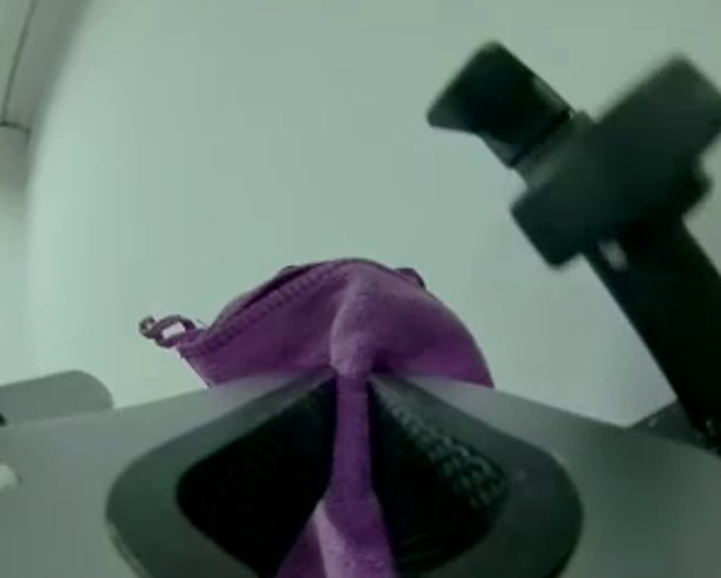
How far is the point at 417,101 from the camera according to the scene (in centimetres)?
25.5

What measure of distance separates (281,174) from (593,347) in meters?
0.306

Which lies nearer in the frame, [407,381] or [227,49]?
[407,381]

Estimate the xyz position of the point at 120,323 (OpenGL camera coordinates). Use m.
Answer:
(-0.461, -0.087, -0.659)

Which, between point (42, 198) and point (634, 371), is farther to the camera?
point (42, 198)

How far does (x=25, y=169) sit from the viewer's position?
1.695 metres

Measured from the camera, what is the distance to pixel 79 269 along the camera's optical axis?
0.837 m

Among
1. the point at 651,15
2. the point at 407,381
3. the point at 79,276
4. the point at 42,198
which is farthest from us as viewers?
the point at 42,198

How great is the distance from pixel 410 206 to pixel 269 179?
0.169 meters

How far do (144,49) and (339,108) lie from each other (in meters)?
0.567

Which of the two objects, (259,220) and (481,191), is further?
(259,220)

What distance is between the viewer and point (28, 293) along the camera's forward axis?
1.433 metres

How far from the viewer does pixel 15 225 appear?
1606mm

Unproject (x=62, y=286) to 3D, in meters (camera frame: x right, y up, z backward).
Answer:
(-0.911, -0.045, -0.970)

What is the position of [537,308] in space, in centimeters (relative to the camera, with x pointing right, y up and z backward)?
(11.4, -1.6, -23.3)

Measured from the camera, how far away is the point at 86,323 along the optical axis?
2.676 ft

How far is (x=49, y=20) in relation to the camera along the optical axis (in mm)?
1221

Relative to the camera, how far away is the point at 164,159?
19.93 inches

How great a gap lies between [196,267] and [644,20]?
522mm

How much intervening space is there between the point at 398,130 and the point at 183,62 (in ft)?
1.390

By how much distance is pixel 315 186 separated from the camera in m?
0.328

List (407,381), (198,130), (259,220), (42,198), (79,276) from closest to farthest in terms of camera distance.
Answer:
(407,381)
(259,220)
(198,130)
(79,276)
(42,198)

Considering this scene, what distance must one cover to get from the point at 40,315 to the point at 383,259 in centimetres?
161.9
